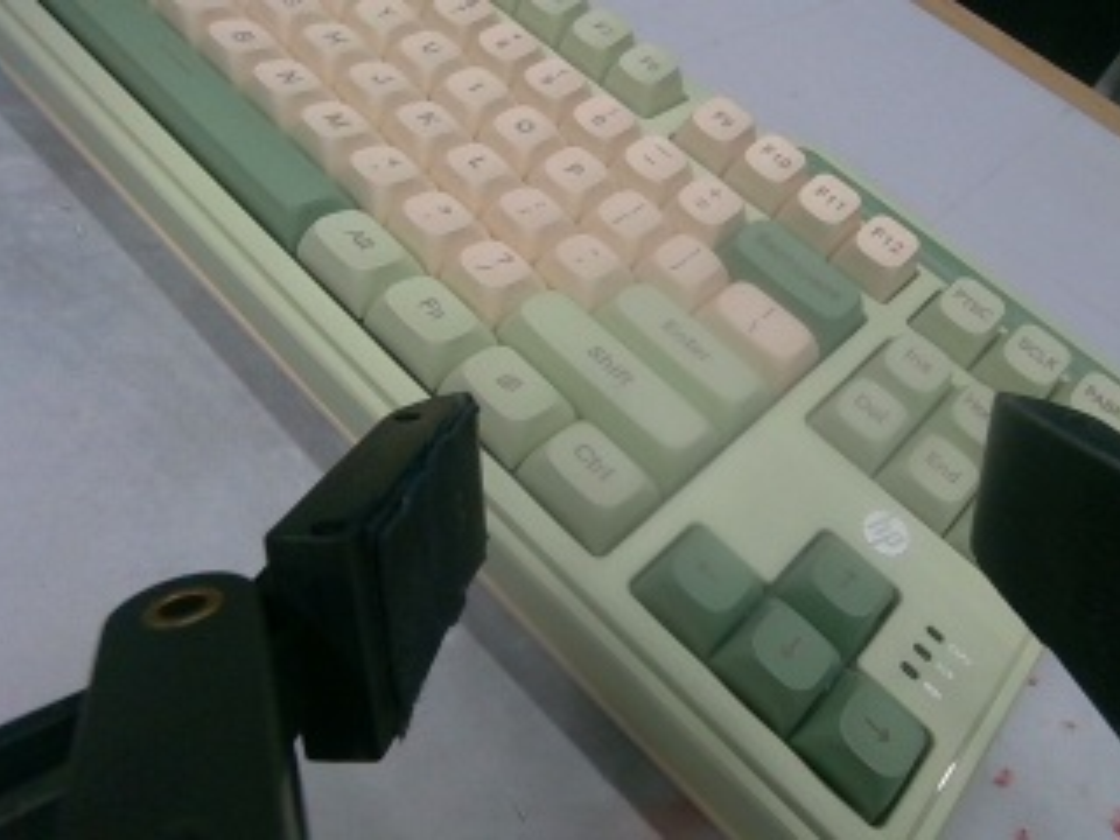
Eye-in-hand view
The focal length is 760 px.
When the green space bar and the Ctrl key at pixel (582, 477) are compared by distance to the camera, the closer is the Ctrl key.
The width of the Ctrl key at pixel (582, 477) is 0.023 m.
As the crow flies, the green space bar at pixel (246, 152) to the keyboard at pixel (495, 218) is 0.055 m.
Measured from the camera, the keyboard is 0.175 m away.
